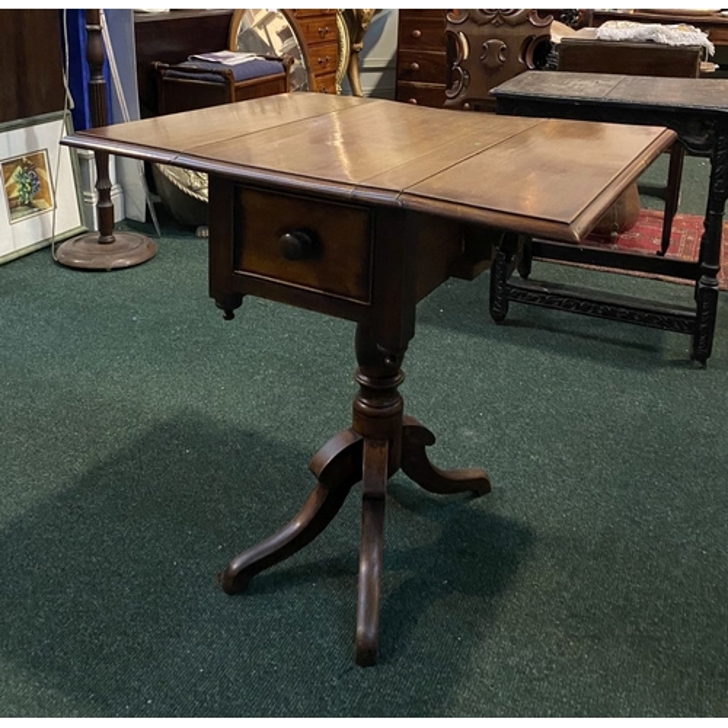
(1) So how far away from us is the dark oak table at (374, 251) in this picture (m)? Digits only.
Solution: 1.80
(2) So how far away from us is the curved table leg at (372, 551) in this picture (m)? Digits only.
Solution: 2.06
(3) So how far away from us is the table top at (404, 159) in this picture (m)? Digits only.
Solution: 1.82
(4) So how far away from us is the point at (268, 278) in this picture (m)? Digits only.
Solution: 1.89
